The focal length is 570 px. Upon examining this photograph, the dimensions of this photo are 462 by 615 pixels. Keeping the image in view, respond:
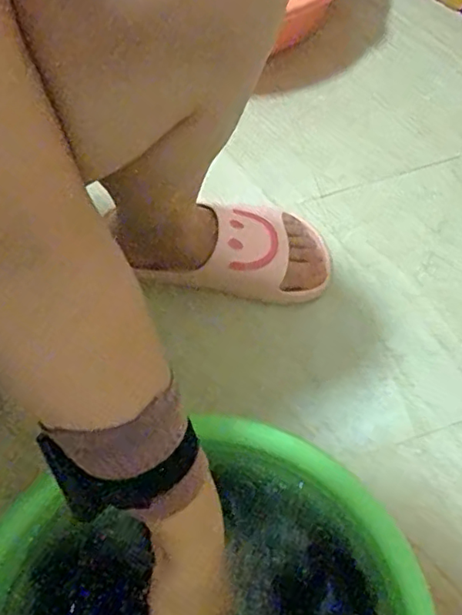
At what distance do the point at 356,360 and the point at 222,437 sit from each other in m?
0.199

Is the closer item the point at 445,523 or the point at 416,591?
the point at 416,591

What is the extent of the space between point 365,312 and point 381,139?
0.222 m

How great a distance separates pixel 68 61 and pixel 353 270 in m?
0.452

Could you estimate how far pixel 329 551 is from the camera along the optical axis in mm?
447

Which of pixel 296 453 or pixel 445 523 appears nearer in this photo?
pixel 296 453

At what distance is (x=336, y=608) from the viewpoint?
43.6 cm

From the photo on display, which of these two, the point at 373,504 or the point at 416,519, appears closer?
the point at 373,504

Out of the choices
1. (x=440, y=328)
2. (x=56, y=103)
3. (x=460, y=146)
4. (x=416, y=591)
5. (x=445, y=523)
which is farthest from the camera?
(x=460, y=146)

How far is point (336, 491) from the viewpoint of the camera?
453 mm

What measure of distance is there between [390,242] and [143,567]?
0.418 m

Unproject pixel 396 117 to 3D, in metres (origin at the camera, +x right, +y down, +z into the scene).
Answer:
(0.206, -0.236, 0.696)

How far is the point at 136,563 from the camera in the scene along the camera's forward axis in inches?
18.09

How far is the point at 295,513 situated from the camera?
17.98 inches

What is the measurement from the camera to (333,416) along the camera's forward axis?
58.2cm

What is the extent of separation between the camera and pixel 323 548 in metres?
0.449

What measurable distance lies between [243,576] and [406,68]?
62.3cm

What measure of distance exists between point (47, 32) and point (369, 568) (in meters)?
0.416

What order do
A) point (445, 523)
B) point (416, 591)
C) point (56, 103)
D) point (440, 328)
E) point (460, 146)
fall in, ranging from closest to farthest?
point (56, 103)
point (416, 591)
point (445, 523)
point (440, 328)
point (460, 146)

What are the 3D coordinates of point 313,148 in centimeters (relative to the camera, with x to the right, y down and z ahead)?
(10.1, -19.2, 68.6)

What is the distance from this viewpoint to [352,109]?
699 mm

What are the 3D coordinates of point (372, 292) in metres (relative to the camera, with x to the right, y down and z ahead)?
(0.158, -0.017, 0.624)

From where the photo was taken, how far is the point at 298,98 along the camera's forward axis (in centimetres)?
70.0
